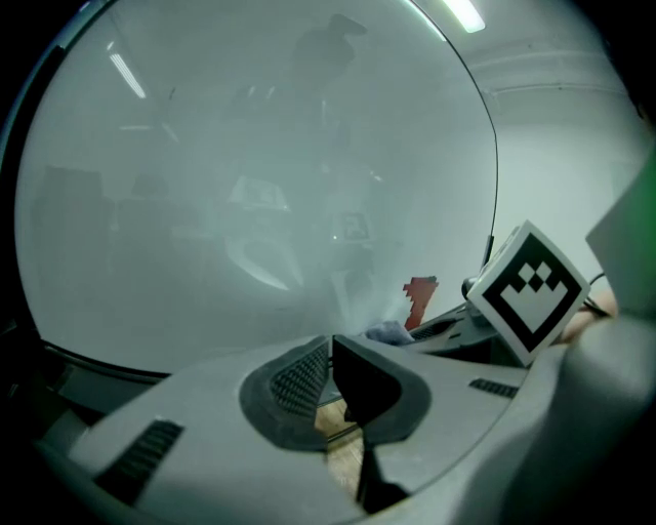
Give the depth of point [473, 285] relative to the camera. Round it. The estimated depth of point [473, 285] from the camera is 0.12 m.
